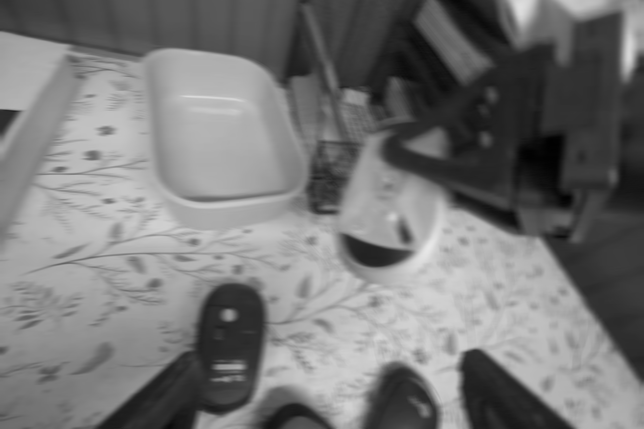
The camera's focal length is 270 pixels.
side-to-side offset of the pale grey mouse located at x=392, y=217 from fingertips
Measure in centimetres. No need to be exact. 4 cm to the right
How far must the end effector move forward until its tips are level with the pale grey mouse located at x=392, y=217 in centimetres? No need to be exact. ~7 cm
